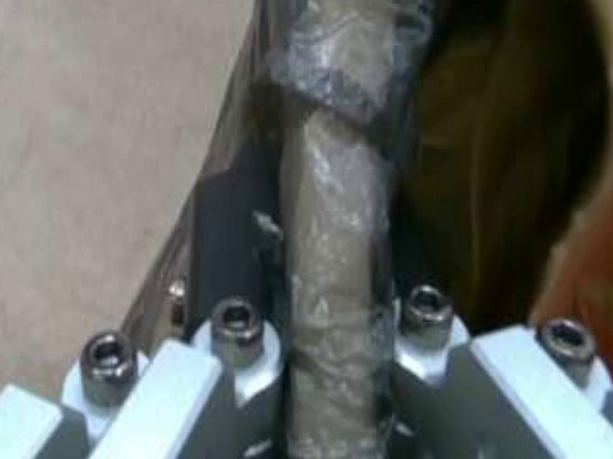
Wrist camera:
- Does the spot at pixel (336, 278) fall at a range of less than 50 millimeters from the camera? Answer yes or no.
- no
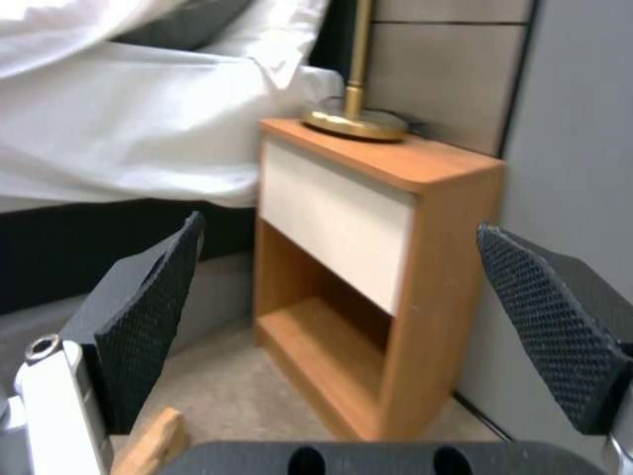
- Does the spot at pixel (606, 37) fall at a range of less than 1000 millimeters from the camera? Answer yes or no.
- yes
